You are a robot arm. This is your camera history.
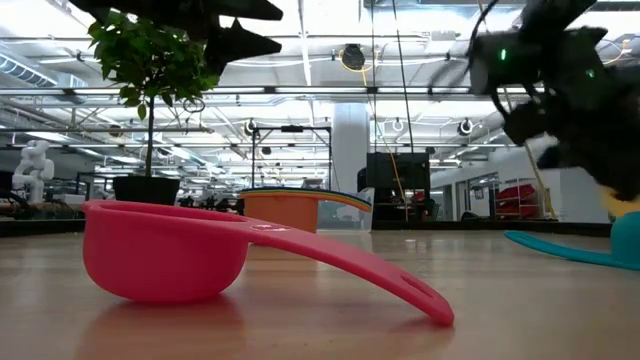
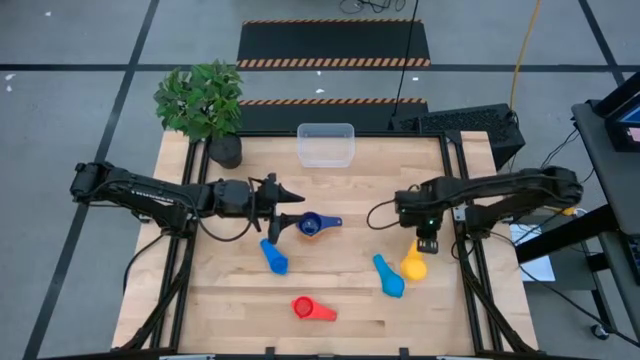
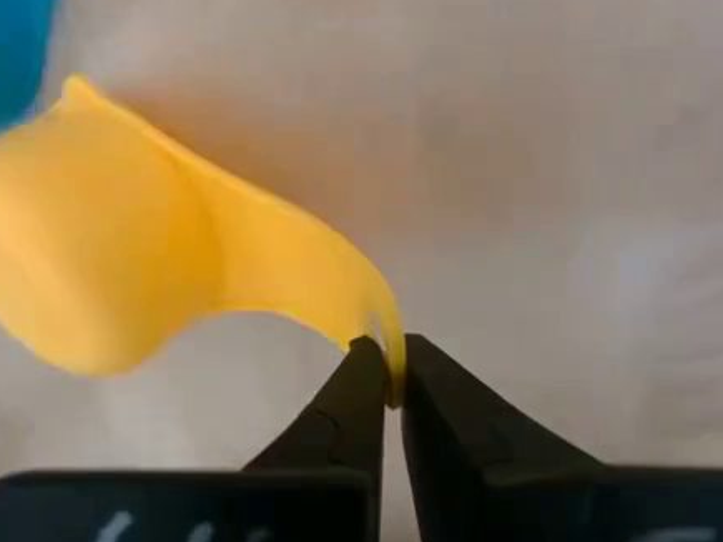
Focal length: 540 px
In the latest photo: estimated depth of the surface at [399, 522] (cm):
19.1
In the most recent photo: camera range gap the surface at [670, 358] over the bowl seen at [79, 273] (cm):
2.6
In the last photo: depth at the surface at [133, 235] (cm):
12.5
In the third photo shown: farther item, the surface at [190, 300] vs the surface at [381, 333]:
surface at [190, 300]
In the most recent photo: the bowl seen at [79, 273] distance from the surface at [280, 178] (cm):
5.6
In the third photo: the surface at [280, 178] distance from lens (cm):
14.5
